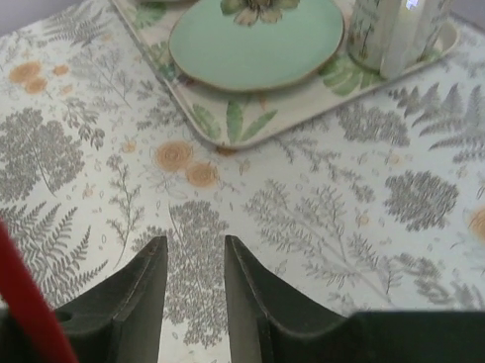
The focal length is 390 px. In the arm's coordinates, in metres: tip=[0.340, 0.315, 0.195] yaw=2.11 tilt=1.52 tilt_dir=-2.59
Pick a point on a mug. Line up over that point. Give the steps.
Mug: pixel (401, 9)
Going straight down, the gripper lands at: (230, 361)
Error right in the image ~ 0.160 m
Error up in the image ~ 0.240 m
Image right, in the arm's axes = (cos(yaw), sin(yaw)) = (cos(2.11), sin(2.11)) = (-0.513, 0.858)
Image up, in the arm's axes = (-sin(yaw), cos(yaw)) = (-0.858, -0.513)
Move = error right * image right + error up * image up = 0.160 * (-0.513, 0.858) + 0.240 * (-0.858, -0.513) = (-0.288, 0.014) m
Goal = tip + move = (0.340, 0.315) + (-0.288, 0.014) = (0.052, 0.329) m
Distance to move = sqrt((-0.288)**2 + 0.014**2) = 0.288 m
Already lined up (within 0.02 m)? 0.288 >= 0.02, so no
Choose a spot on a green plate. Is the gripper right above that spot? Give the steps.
Green plate: pixel (257, 39)
Going straight down, the gripper lands at: (230, 361)
Error right in the image ~ 0.050 m
Error up in the image ~ 0.350 m
Image right, in the arm's axes = (cos(yaw), sin(yaw)) = (cos(2.11), sin(2.11)) = (-0.513, 0.858)
Image up, in the arm's axes = (-sin(yaw), cos(yaw)) = (-0.858, -0.513)
Move = error right * image right + error up * image up = 0.050 * (-0.513, 0.858) + 0.350 * (-0.858, -0.513) = (-0.326, -0.137) m
Goal = tip + move = (0.340, 0.315) + (-0.326, -0.137) = (0.014, 0.178) m
Distance to move = sqrt((-0.326)**2 + (-0.137)**2) = 0.354 m
Lined up (within 0.02 m)? 0.354 >= 0.02, so no
